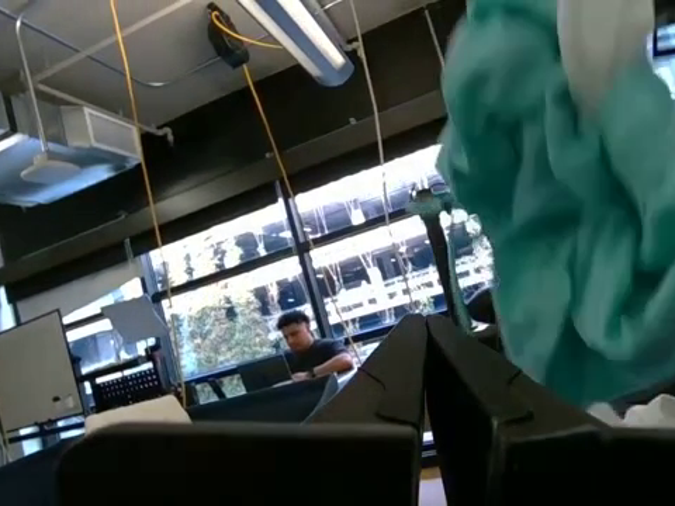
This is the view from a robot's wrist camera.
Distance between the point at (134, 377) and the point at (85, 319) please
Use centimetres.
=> It comes to 181cm.
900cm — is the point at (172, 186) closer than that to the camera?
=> Yes
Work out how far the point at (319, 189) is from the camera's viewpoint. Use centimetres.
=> About 347cm from the camera.
